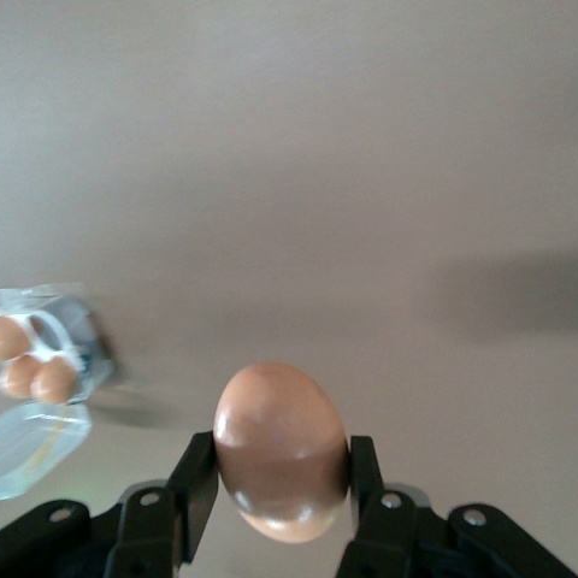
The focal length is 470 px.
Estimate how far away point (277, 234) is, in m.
0.310
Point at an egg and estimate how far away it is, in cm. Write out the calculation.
Location: (279, 449)
Endpoints: (266, 363), (300, 544)
Span in pixels = √((300 − 266)² + (544 − 363)²) = 184 px
Real span ≈ 6.2 cm
Distance from the camera = focal length × real span ÷ span in pixels = 470 × 6.2 ÷ 184 = 15.8 cm
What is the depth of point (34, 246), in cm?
41.1
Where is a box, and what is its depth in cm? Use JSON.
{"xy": [36, 352], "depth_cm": 42.9}
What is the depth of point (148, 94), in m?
0.296
